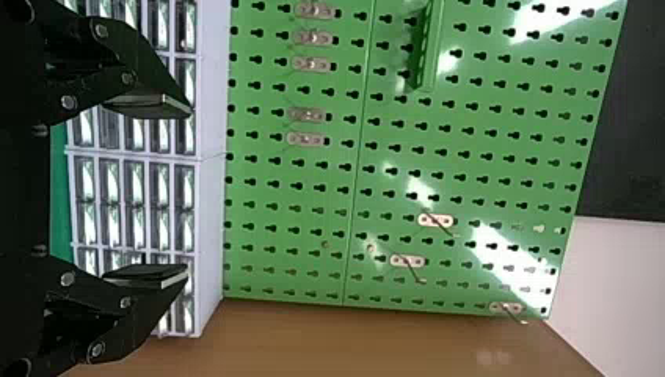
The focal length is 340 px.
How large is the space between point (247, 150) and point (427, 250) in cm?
49.9

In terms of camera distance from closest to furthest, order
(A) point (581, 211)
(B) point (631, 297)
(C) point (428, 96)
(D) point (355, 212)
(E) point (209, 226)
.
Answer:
(E) point (209, 226) < (C) point (428, 96) < (D) point (355, 212) < (A) point (581, 211) < (B) point (631, 297)

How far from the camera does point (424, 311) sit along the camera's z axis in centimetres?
91.5

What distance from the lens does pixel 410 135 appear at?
77.9cm

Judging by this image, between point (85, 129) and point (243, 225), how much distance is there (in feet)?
1.233

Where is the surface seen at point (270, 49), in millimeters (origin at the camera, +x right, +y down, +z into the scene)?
(-139, -311, 739)

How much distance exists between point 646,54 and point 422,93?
578mm

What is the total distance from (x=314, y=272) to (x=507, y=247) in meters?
0.486

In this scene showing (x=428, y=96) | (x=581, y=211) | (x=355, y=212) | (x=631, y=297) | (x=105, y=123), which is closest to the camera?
(x=105, y=123)

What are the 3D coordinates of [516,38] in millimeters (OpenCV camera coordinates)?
(401, -336, 737)

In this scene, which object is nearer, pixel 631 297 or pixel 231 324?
pixel 231 324

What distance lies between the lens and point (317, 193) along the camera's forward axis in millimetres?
806

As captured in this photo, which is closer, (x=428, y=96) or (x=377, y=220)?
(x=428, y=96)

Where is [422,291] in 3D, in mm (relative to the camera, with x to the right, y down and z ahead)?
(226, 255, 864)

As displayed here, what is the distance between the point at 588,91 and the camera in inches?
30.14

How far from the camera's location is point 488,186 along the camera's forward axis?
2.641ft

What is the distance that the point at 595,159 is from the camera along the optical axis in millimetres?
877

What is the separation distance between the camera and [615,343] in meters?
1.044

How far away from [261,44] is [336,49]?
165 millimetres

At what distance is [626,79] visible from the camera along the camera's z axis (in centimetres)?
83.1

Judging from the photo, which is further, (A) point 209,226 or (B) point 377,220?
(B) point 377,220

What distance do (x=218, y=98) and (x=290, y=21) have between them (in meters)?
0.230

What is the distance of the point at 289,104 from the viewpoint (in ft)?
2.503
